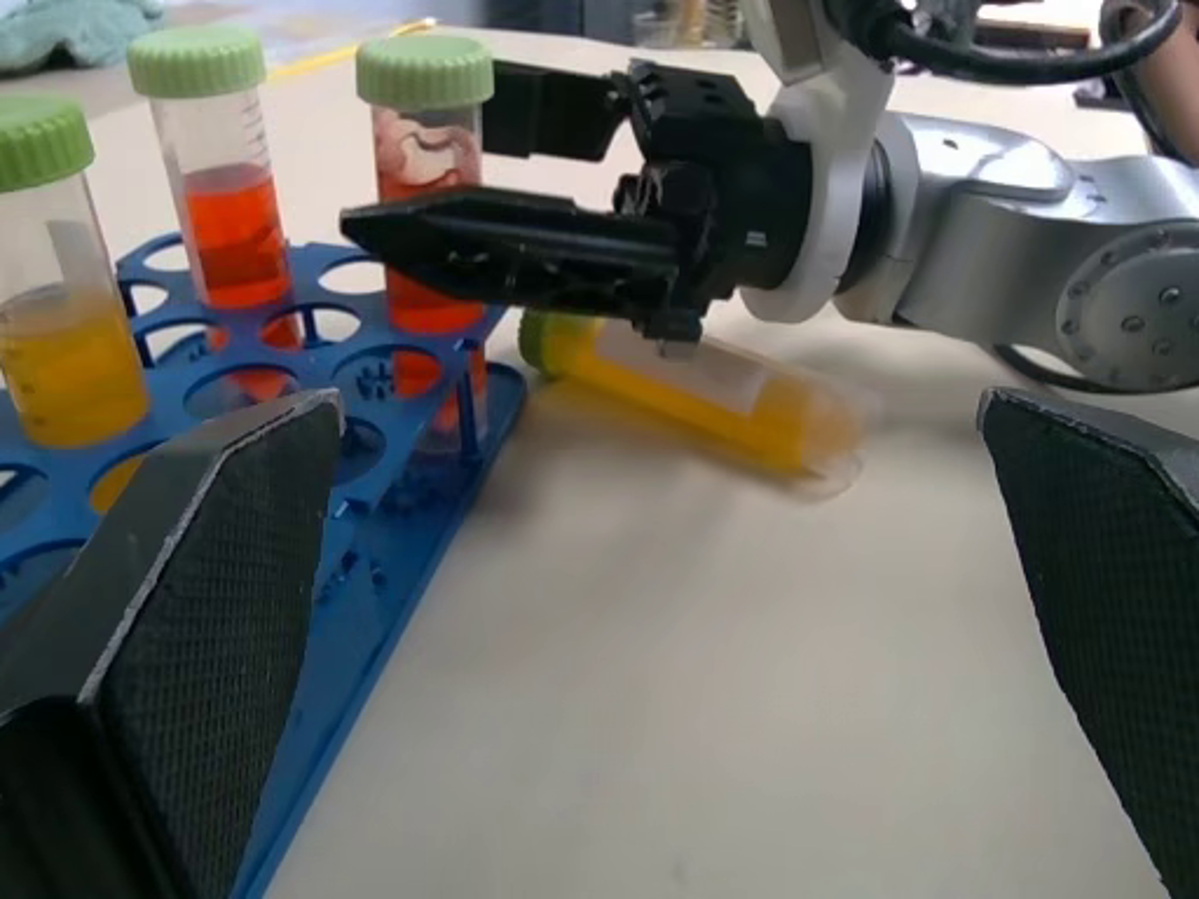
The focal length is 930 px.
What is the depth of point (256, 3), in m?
0.935
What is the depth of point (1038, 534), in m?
0.090
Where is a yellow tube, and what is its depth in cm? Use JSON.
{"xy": [759, 408], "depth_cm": 27.1}
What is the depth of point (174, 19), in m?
0.794
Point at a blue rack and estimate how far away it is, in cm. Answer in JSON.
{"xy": [371, 577], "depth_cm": 22.5}
